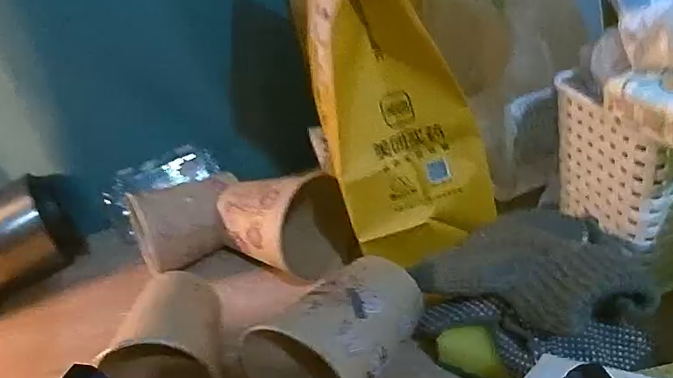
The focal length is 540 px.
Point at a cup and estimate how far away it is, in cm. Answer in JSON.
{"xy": [375, 317], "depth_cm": 25.8}
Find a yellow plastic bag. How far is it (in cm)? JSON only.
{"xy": [394, 116], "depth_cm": 30.6}
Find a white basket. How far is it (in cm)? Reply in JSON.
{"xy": [672, 203], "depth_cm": 24.4}
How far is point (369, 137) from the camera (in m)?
0.31
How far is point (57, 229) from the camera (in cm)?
40.9
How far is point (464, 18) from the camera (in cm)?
35.7
